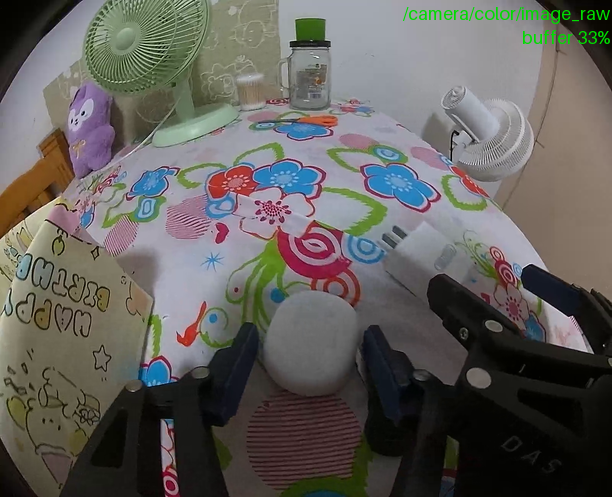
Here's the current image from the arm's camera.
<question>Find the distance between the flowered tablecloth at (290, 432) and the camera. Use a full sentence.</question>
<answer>Relative to the camera, the flowered tablecloth at (290, 432) sits at a depth of 9.4 centimeters.</answer>
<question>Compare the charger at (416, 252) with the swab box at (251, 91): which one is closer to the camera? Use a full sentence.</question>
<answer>In this photo, of the charger at (416, 252) and the swab box at (251, 91), the one closer to the camera is the charger.</answer>
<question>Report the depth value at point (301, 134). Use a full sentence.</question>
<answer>The depth at point (301, 134) is 28.2 centimeters.</answer>
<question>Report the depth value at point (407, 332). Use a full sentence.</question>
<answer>In this image, the depth of point (407, 332) is roughly 12.4 centimeters.</answer>
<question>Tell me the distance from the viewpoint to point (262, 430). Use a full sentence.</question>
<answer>From the lens, point (262, 430) is about 9.5 centimeters away.</answer>
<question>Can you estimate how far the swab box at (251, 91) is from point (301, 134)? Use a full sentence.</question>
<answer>The distance of point (301, 134) from the swab box at (251, 91) is about 20.0 centimeters.</answer>
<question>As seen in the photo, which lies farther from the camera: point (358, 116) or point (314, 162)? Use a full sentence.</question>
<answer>Depth comparison of point (358, 116) and point (314, 162): the farther is point (358, 116).</answer>
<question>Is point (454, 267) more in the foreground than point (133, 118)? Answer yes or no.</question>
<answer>yes</answer>
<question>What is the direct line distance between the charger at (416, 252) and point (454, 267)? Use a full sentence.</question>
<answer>As the crow flies, the charger at (416, 252) to point (454, 267) is 2.6 centimeters.</answer>
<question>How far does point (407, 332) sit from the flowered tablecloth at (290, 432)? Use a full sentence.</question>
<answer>The distance from the flowered tablecloth at (290, 432) to point (407, 332) is 8.4 centimeters.</answer>
